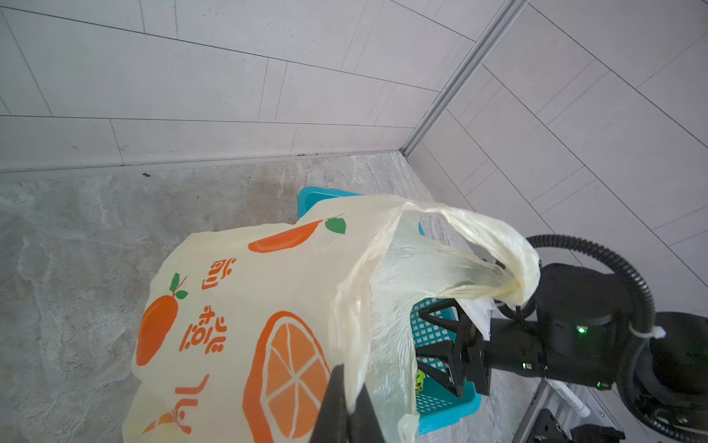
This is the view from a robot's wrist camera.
Operator: what depth is pixel (551, 397) at
Robot: About 56.1 centimeters
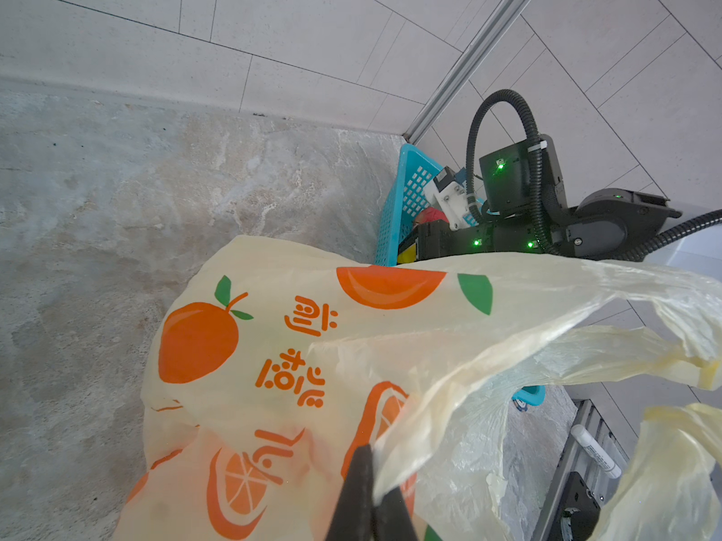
Operator: what depth is pixel (110, 171) at
Robot: About 33.1 centimeters
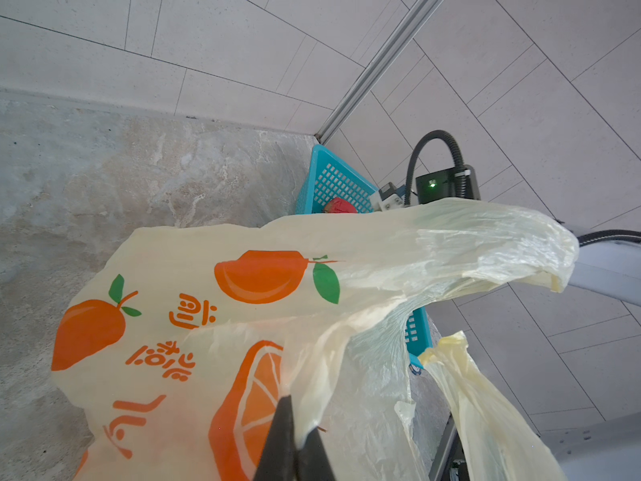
Operator: what depth is pixel (105, 195) at
Robot: About 31.7 centimeters
